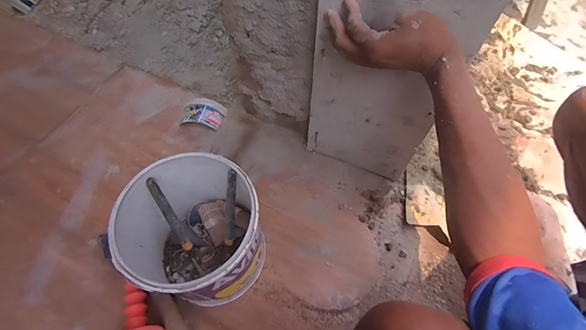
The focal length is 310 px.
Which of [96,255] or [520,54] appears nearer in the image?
[96,255]

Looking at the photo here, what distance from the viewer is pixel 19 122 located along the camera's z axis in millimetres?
673

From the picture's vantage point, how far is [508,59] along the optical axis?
0.903 m

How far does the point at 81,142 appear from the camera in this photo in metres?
0.653

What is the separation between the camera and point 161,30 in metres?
0.800

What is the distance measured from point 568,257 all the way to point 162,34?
1.079m

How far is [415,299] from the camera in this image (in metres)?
0.552

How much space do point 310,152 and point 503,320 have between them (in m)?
0.443

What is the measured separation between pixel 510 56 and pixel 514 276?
0.883 m

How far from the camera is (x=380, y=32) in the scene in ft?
1.123

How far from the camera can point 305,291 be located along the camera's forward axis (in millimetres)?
517

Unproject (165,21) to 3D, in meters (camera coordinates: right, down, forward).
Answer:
(-0.334, -0.375, 0.806)

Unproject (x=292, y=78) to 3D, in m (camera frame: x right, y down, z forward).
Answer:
(0.000, -0.150, 0.536)

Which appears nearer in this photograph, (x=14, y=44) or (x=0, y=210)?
(x=0, y=210)

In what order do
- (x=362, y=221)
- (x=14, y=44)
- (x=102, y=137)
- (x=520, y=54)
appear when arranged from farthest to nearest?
1. (x=520, y=54)
2. (x=14, y=44)
3. (x=102, y=137)
4. (x=362, y=221)

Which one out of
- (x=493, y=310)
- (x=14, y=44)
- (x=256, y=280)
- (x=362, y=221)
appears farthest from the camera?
(x=14, y=44)

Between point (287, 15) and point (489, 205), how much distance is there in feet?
1.149

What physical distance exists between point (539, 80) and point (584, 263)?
63.8cm

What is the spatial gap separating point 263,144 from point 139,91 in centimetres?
33.6

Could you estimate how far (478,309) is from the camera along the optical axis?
27.0 centimetres

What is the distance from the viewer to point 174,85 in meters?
0.742

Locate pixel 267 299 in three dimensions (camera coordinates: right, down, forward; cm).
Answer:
(-4.3, 22.3, 51.0)

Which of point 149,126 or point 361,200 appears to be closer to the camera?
point 361,200
